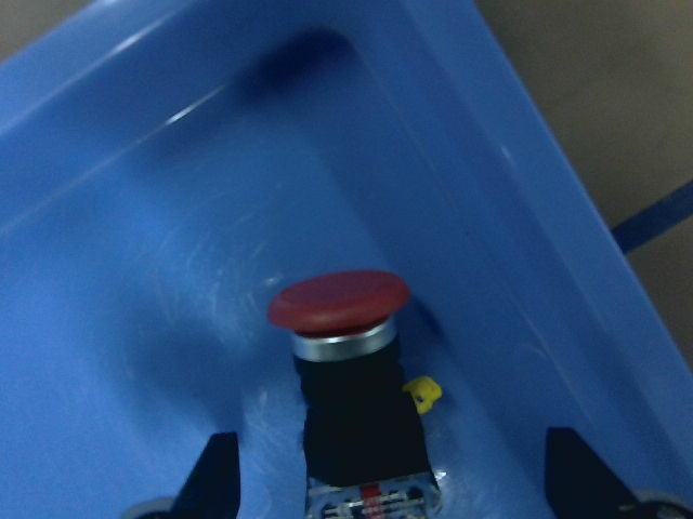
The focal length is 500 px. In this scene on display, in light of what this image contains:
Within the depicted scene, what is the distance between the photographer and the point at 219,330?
148 millimetres

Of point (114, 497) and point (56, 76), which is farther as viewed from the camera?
point (114, 497)

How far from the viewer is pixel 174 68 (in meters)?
0.133

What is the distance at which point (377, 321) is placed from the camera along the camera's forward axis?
12.3 centimetres

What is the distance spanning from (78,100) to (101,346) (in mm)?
69

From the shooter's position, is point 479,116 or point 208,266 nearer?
point 479,116

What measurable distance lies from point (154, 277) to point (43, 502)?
77 millimetres

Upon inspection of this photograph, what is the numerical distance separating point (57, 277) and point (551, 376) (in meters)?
0.149

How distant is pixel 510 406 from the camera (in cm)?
15.7

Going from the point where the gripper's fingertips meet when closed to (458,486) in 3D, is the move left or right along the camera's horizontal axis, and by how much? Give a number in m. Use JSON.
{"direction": "right", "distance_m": 0.022}

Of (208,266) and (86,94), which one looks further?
(208,266)

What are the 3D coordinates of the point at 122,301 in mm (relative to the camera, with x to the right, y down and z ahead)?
(-66, 12, 146)

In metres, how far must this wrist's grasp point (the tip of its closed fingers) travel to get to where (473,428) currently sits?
0.027

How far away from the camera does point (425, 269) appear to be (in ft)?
0.489

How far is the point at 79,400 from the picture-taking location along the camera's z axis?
14.8 cm

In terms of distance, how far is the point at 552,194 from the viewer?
122 mm

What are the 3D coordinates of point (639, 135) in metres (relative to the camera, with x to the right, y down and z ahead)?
(0.087, -0.038, 0.151)

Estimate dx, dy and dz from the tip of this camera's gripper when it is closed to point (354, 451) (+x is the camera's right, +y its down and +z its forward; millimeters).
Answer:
(-11, -10, -34)

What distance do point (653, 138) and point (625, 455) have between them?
0.097m

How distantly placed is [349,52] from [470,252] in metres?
0.067

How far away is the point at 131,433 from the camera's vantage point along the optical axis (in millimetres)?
150

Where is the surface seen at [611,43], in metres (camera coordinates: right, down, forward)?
(0.077, -0.064, 0.147)

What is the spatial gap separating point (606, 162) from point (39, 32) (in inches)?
6.50

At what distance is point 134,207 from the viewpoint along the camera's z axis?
142 mm
